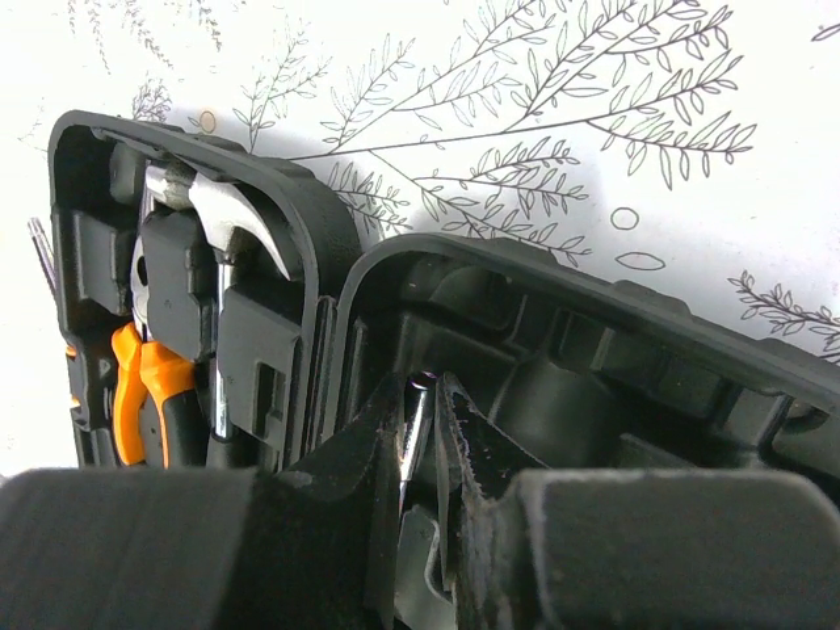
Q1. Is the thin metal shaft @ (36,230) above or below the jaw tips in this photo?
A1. Above

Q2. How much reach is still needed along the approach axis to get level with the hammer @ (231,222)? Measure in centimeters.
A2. 4 cm

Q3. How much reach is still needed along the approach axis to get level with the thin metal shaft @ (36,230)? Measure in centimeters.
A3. 14 cm

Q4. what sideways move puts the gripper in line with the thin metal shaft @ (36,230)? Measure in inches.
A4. Left by 9 in

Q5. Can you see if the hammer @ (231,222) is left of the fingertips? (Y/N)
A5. Y

